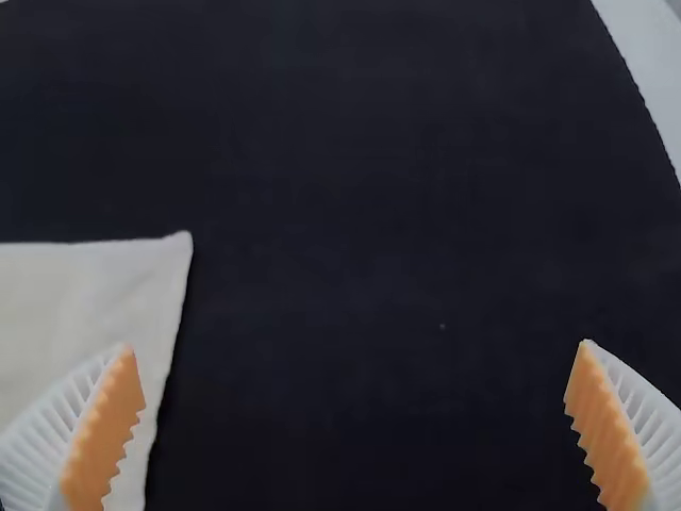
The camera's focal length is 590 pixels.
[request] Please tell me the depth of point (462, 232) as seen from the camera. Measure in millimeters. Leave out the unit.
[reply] 354
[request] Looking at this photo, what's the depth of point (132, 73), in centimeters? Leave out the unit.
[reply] 48.7
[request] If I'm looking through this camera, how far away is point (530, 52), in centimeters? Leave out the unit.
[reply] 47.1
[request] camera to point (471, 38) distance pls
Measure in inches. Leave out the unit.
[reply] 19.1
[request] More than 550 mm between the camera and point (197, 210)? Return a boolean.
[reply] false
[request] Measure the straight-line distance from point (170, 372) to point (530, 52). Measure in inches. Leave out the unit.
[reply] 15.7
